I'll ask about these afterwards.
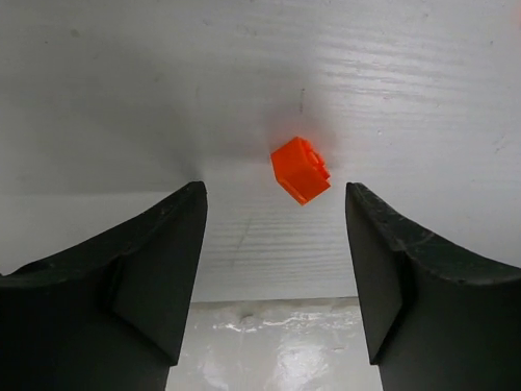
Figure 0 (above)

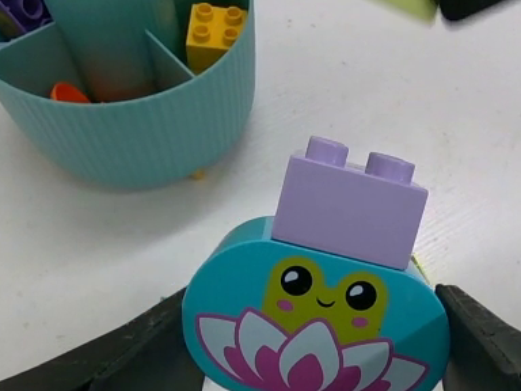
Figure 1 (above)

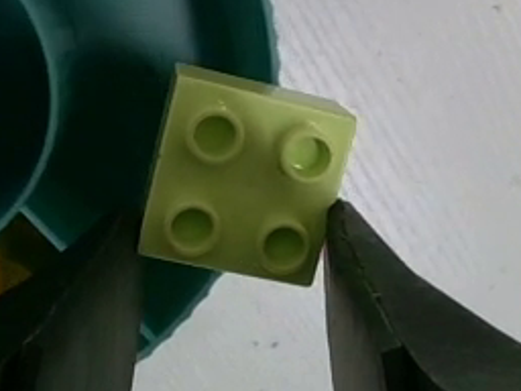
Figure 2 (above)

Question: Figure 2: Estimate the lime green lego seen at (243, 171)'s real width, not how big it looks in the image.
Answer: I'd put it at 0.031 m.

